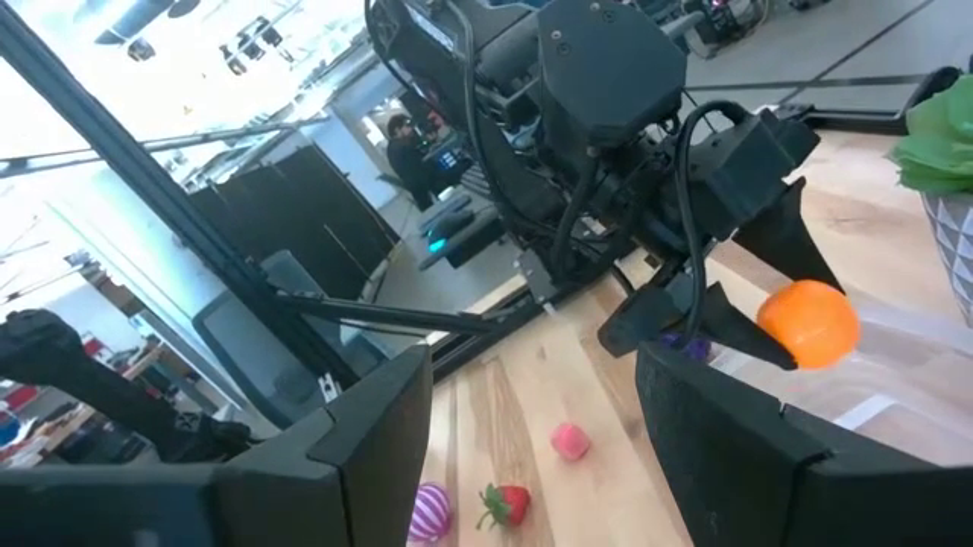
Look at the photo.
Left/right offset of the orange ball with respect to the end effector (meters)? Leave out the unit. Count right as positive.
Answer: 0.173
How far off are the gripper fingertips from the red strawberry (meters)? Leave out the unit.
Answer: 0.347
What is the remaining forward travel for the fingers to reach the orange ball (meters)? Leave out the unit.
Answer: 0.161
